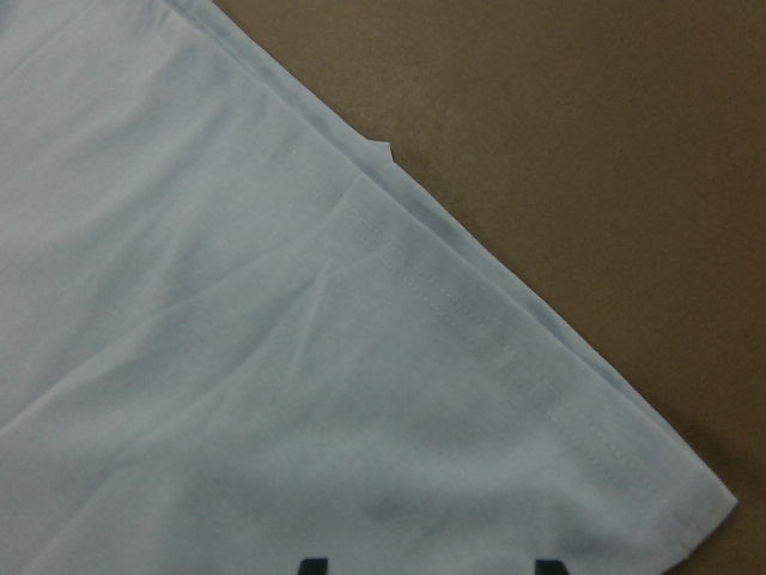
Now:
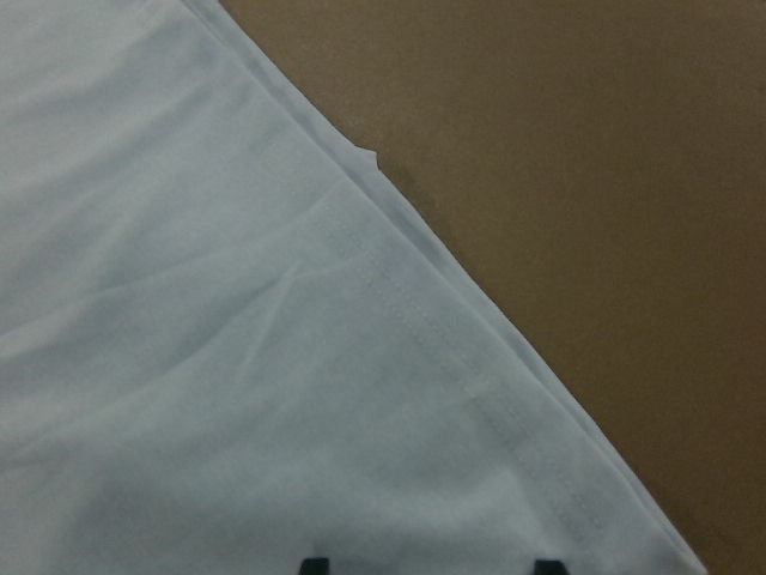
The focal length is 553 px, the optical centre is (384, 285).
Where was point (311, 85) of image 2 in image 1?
[321, 84]
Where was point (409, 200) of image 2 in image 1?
[425, 184]
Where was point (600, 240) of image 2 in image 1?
[614, 196]
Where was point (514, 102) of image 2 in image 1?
[517, 67]
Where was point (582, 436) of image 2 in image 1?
[609, 391]
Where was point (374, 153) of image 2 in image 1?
[387, 144]
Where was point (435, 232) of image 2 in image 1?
[452, 212]
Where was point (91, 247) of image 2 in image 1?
[151, 270]
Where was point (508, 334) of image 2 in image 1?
[530, 302]
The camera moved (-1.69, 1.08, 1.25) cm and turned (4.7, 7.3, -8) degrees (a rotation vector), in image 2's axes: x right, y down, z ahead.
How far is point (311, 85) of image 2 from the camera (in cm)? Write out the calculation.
Same point in image 1: (321, 84)
Lens distortion: small
With the camera's turn undone = (321, 84) rotated by (-4.7, -7.3, 8) degrees = (277, 119)
Disparity in x = 277 - 311 = -34 px
Pixels from centre = 277 - 384 = -107 px
Depth = (focal length * move right - pixels from centre * move ahead) / disparity = (553 * (-1.69) - (-107) * 1.25) / (-34) = (-934.57 - (-133.75)) / (-34) = -800.82 / (-34) = 23.6 cm
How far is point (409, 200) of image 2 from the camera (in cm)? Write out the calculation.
Same point in image 1: (425, 184)
Lens distortion: small
With the camera's turn undone = (425, 184) rotated by (-4.7, -7.3, 8) degrees = (365, 232)
Disparity in x = 365 - 409 = -44 px
Pixels from centre = 365 - 384 = -19 px
Depth = (focal length * move right - pixels from centre * move ahead) / disparity = (553 * (-1.69) - (-19) * 1.25) / (-44) = (-934.57 - (-23.75)) / (-44) = -910.82 / (-44) = 20.7 cm
